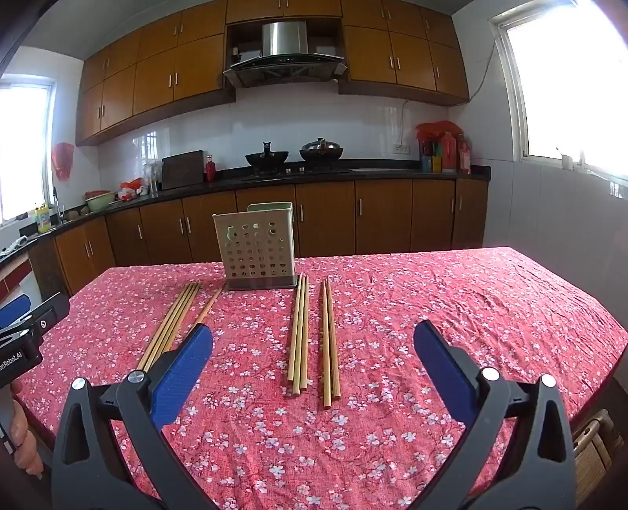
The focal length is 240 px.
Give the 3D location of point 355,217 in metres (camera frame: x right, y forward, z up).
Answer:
(0.274, 1.568, 0.249)

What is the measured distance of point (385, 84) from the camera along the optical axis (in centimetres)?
146.3

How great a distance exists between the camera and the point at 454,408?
0.203ft

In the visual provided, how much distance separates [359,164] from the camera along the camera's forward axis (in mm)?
1985

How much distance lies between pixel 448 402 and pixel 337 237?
1552 mm

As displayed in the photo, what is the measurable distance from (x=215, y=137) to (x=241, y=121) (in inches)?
10.46

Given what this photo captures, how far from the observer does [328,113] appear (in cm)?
181.4

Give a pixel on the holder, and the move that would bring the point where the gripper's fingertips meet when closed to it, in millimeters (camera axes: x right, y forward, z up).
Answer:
[255,247], offset (-99, 272, 49)

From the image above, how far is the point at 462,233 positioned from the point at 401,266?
155.8 cm

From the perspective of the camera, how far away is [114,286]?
439mm

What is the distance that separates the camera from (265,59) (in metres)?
1.233

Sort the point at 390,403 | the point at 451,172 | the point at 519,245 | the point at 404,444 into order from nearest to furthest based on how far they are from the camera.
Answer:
the point at 404,444 → the point at 390,403 → the point at 519,245 → the point at 451,172

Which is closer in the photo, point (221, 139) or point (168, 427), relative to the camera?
point (168, 427)

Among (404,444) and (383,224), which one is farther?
(383,224)

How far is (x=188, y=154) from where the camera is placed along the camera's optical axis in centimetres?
176.1

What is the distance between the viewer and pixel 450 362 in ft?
0.233

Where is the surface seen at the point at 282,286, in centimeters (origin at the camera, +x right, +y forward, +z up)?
(-5.6, 43.2, -5.6)

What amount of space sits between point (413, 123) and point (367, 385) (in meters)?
2.317
